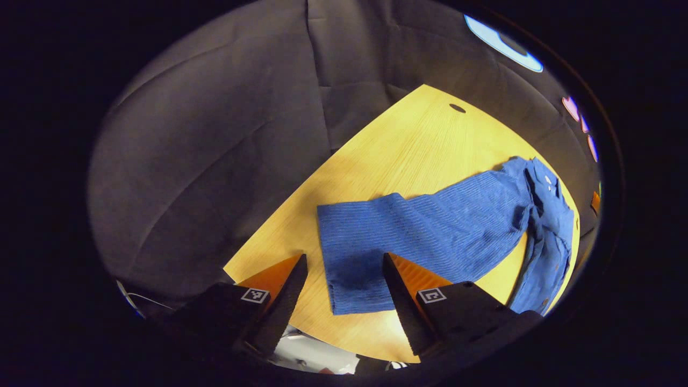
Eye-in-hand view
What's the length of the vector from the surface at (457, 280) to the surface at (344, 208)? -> 0.159 m.
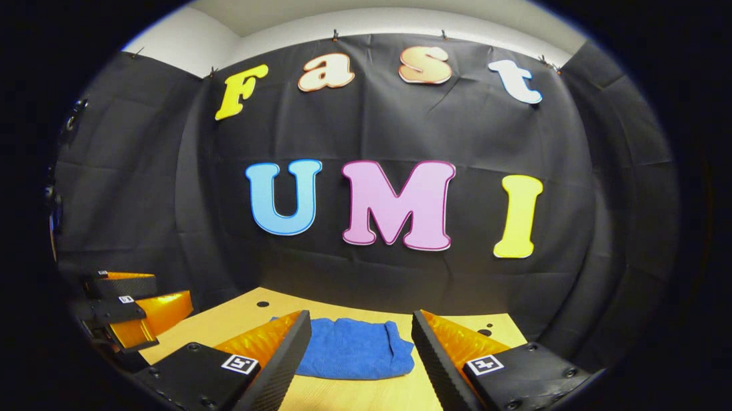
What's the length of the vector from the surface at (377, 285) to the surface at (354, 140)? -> 0.578 m.
